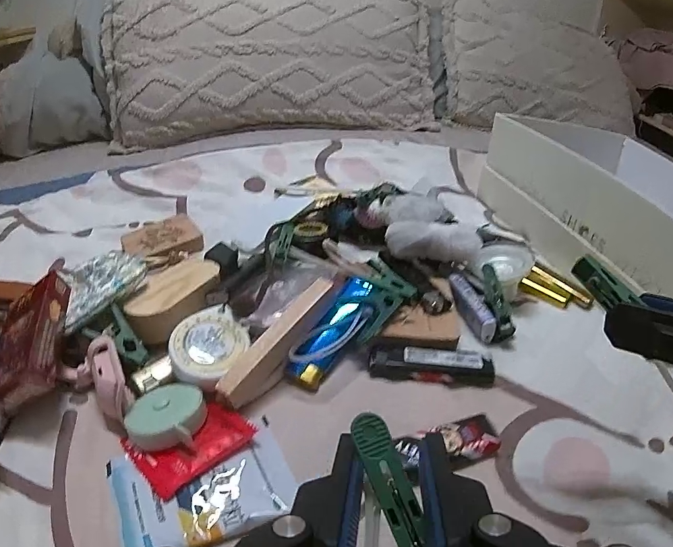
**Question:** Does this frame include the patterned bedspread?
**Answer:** Yes.

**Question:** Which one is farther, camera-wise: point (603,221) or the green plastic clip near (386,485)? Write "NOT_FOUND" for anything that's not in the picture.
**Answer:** Point (603,221) is deeper.

